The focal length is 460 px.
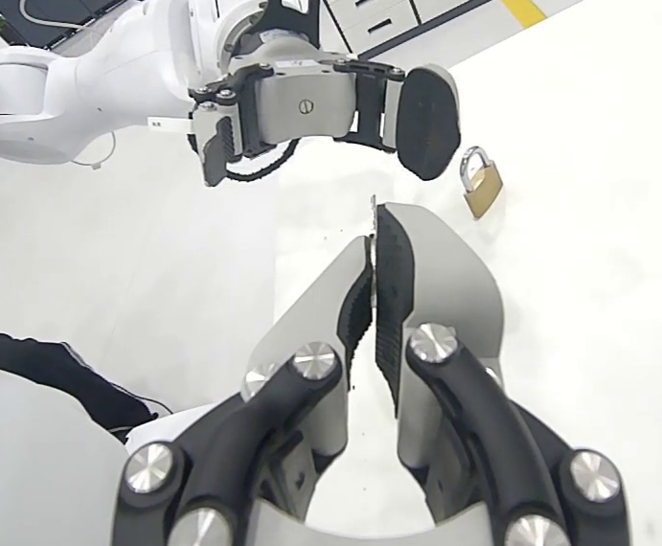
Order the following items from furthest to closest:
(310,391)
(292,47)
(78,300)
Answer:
1. (78,300)
2. (292,47)
3. (310,391)

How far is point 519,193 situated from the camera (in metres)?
0.409

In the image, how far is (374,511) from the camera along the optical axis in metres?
0.326

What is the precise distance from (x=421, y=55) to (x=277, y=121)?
6.821 ft

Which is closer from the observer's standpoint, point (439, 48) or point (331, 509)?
point (331, 509)

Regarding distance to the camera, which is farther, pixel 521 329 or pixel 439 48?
pixel 439 48

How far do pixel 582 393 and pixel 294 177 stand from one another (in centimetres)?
45.0

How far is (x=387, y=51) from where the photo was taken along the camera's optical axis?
2.206m

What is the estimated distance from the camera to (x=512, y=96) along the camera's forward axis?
0.487 meters

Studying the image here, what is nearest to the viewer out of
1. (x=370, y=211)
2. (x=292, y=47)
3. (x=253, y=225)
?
(x=292, y=47)

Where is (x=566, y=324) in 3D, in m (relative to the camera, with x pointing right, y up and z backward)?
(0.172, -0.036, -0.323)

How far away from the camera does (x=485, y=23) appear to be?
77.27 inches

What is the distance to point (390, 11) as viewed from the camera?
2.051 m

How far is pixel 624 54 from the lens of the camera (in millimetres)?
434

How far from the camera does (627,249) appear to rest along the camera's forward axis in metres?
0.328

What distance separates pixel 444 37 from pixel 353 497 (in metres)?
2.192

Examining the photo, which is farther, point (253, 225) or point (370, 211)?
point (253, 225)

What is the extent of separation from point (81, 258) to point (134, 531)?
2.726m

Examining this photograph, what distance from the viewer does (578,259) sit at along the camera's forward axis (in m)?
0.345

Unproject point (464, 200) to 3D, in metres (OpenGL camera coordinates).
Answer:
(0.136, 0.071, -0.439)

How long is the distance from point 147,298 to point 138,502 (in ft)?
6.654

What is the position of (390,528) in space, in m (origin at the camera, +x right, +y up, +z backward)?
(0.043, -0.168, -0.313)

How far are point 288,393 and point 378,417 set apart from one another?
29.4 cm
